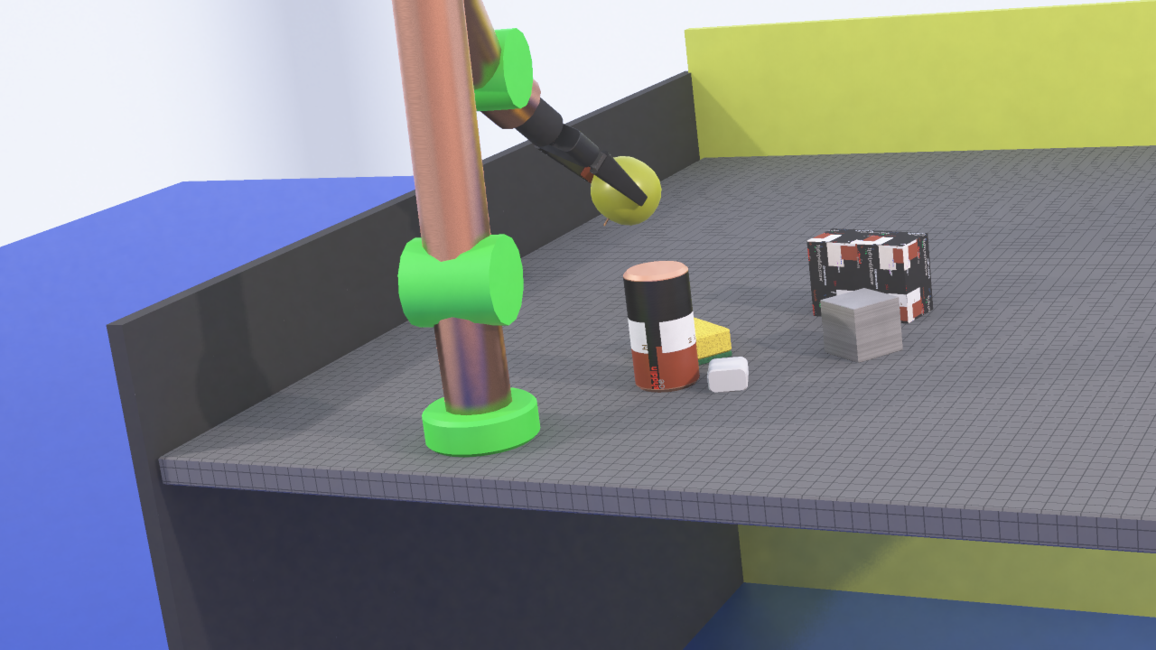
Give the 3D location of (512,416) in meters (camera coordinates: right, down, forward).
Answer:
(-0.062, 0.086, 1.763)

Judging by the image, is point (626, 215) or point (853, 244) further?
point (626, 215)

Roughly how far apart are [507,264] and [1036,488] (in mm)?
534

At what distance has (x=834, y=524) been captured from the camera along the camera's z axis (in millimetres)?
1559

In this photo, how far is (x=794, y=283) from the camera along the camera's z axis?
2.234 meters

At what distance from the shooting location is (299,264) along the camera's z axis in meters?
2.096

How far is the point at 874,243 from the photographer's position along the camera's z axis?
201.8cm

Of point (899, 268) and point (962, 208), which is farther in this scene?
point (962, 208)

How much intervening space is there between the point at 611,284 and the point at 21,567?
193.6 centimetres

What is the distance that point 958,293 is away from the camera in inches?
82.95

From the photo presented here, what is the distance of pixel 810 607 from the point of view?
3153mm

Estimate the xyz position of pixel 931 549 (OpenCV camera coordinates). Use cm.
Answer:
(58.6, 37.2, 310.3)

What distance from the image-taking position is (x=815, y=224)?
2522mm

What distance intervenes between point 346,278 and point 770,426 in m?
0.641

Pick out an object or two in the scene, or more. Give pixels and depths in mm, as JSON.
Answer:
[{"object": "charger", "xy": [728, 375], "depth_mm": 1856}, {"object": "can", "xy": [661, 326], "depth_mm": 1863}]

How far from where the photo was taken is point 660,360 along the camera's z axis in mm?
1873

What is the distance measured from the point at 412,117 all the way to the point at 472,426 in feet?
0.959

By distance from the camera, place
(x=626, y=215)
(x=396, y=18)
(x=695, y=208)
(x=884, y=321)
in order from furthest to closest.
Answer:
(x=695, y=208), (x=626, y=215), (x=884, y=321), (x=396, y=18)
